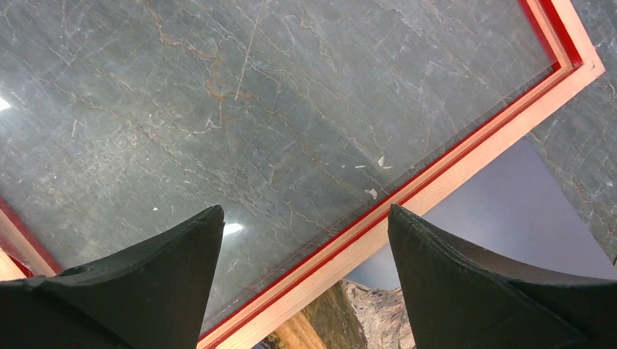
Quick sanity check: the point at <140, 256> more than 6 in out from the camera?
No.
depth from camera for the point at <509, 119>
No need to be exact.
Roughly 10 in.
From where the camera sits, does the point at <575, 33> lie nearer than the point at <154, 133>?
No.
Is the separation between the point at <470, 94> and the camera under 5 in?
No.
How far is the point at <140, 256> from the point at <332, 159>? No need to be exact.
Roughly 6 in.
Let me know whether the point at <332, 159> is farther from the camera than 17 in.
No.
Checking: how far is the point at <479, 183> from my camera right now? No need to be exact.
Roughly 9 in.
Between the point at <479, 183> and the point at <575, 33>, what's the distance? No need to be exact.
Roughly 6 in.
